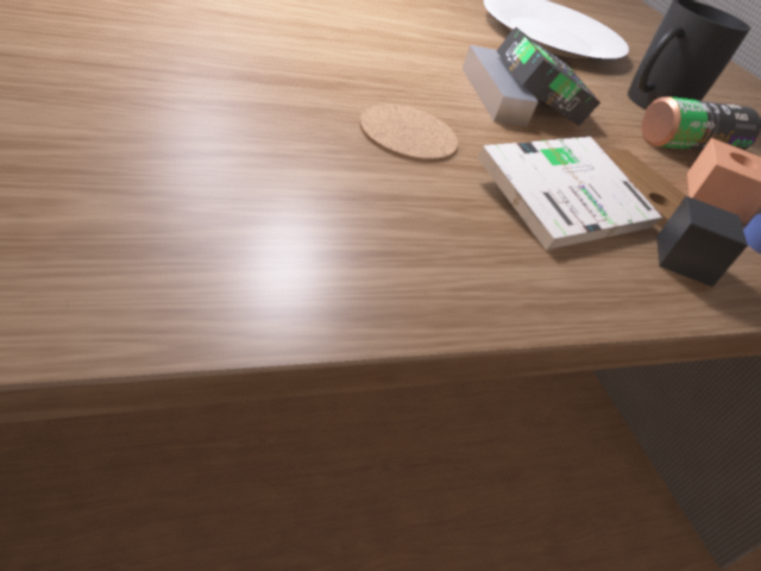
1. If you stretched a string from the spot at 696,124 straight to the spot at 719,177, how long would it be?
10.5 cm
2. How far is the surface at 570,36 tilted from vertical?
88°
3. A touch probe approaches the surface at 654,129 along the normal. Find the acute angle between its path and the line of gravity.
90°
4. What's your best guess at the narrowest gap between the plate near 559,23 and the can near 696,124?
15.8 cm
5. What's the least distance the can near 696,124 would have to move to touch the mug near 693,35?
3.3 cm
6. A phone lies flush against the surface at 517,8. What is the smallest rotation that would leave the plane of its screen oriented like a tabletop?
21°
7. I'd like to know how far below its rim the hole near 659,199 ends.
0.8 cm
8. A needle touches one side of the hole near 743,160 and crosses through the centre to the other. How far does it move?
2.9 cm
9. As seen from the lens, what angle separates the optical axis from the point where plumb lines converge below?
49°
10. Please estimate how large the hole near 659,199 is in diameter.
2.2 cm
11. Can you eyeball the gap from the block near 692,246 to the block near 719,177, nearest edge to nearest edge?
9.7 cm
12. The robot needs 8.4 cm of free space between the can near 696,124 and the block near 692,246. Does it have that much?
Yep
